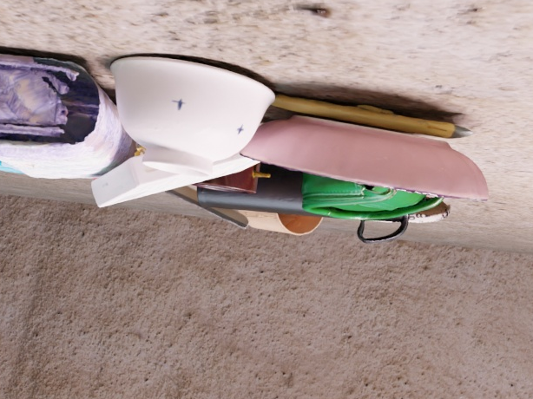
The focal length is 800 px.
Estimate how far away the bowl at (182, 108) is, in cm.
55.9
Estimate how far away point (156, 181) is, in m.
0.680
